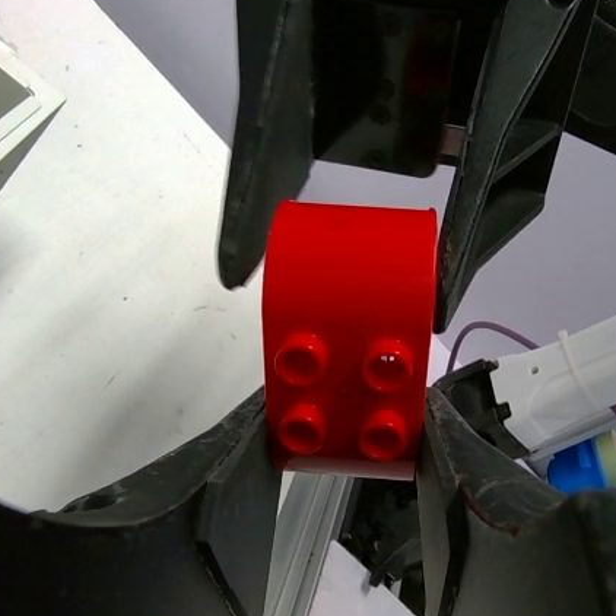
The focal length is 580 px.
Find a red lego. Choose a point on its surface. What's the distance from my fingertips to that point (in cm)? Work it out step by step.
Where the fingertips would meet: pixel (349, 398), depth ≈ 14.9 cm
Red lego: pixel (349, 270), depth ≈ 10.5 cm
Ahead = object depth - fingertip depth = 10.5 - 14.9 = -4.4 cm
Right of the fingertips ≈ 0.2 cm
Down from the fingertips ≈ -2.8 cm
Distance = sqrt(ahead^2 + right^2 + down^2) = sqrt((-4.4)^2 + 0.2^2 + (-2.8)^2) = 5.2 cm
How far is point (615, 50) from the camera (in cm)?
21.7
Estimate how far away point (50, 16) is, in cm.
51.4
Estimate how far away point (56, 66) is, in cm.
48.7
